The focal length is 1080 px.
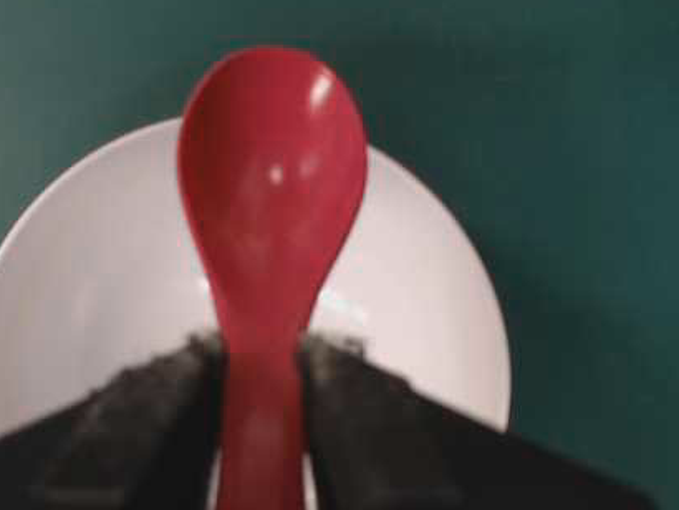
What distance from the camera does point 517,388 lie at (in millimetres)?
370

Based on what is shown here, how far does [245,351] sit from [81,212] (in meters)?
0.170

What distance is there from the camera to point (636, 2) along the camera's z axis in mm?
395

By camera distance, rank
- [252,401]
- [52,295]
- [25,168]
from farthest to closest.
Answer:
[25,168]
[52,295]
[252,401]

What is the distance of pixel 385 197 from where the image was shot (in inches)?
12.79

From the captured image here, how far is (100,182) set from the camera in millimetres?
317

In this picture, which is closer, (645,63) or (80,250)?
(80,250)

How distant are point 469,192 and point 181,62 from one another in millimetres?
112

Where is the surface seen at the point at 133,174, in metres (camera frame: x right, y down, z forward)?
(-0.062, -0.024, 0.322)

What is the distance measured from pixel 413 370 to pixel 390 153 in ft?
0.266

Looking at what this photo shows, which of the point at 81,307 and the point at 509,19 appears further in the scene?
the point at 509,19

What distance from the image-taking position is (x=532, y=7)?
0.393m

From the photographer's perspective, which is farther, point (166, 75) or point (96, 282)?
point (166, 75)

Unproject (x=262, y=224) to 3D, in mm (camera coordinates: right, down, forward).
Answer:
(-13, -5, 179)

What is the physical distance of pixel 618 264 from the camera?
1.239 ft

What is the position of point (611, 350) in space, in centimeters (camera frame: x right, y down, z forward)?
(9.3, 3.3, 37.3)

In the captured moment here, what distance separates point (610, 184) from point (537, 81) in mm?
44

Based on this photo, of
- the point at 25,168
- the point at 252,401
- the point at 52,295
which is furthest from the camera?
the point at 25,168

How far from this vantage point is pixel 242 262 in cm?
17.5

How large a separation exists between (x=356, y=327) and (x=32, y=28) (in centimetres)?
15.9

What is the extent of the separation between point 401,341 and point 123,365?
0.091 metres

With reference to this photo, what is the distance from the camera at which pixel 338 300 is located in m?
0.357

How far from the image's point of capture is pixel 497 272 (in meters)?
0.375
